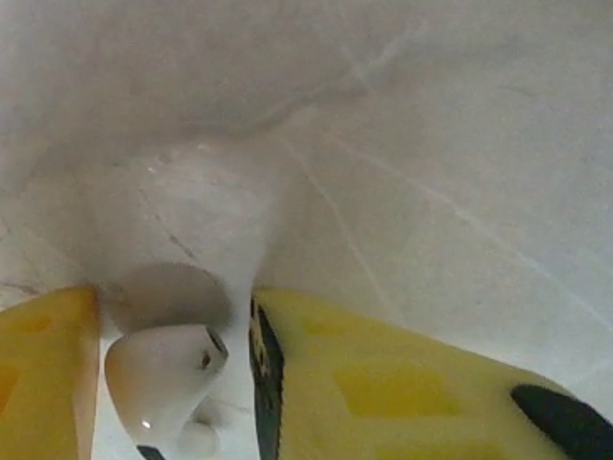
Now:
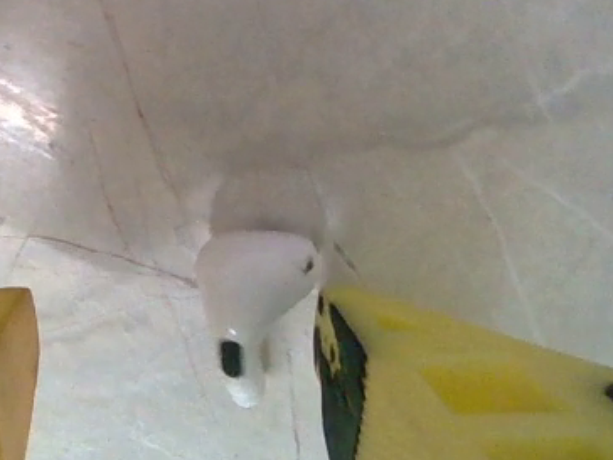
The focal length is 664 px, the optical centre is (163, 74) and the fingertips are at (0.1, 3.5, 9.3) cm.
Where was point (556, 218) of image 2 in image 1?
[388, 188]
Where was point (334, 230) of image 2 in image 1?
[167, 223]
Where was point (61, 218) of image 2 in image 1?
out of view
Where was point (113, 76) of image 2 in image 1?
out of view
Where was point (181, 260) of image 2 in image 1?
[13, 269]
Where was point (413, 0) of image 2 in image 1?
out of view
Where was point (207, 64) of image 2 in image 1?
out of view
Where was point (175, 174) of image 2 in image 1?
out of view
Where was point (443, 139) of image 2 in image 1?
[264, 121]
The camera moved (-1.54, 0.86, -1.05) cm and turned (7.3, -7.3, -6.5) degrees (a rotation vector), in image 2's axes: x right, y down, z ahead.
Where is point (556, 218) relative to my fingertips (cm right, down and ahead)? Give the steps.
Match in image 1: (388, 188)
Lens distortion: small
Without the rotation = (388, 188) rotated by (-7.3, 7.3, 6.5) degrees = (476, 319)
Parallax in y = 319 - 218 = 101 px
Pixels from centre = 319 - 74 = 245 px
Depth = (focal length * move down - pixels from centre * move ahead) / parallax = (664 * 0.86 - 245 * (-1.05)) / 101 = (571.04 - (-257.25)) / 101 = 828.29 / 101 = 8.2 cm
Right of the camera = (x - centre x) * depth / focal length = (556 - 163) * 8.2 / 664 = 4.9 cm
Down from the camera = (y - centre y) * depth / focal length = (218 - 74) * 8.2 / 664 = 1.8 cm
Offset = (right, down, depth) - fingertips = (4.9, 1.8, 8.2) - (0.1, 3.5, 9.3) = (4.8, -1.7, -1.1) cm
Between the fingers? no
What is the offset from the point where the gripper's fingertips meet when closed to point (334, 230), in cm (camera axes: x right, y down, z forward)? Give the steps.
Match in image 1: (167, 223)
Lens distortion: small
Without the rotation = (167, 223) rotated by (-7.3, 7.3, 6.5) degrees = (231, 321)
Parallax in x = 231 - 334 = -103 px
Pixels from centre = 231 - 163 = 68 px
Depth = (focal length * move right - pixels from centre * move ahead) / parallax = (664 * (-1.54) - 68 * (-1.05)) / (-103) = (-1022.56 - (-71.4)) / (-103) = -951.16 / (-103) = 9.2 cm
Right of the camera = (x - centre x) * depth / focal length = (334 - 163) * 9.2 / 664 = 2.4 cm
Down from the camera = (y - centre y) * depth / focal length = (230 - 74) * 9.2 / 664 = 2.2 cm
Offset = (right, down, depth) - fingertips = (2.4, 2.2, 9.2) - (0.1, 3.5, 9.3) = (2.3, -1.3, -0.1) cm
Between the fingers? maybe
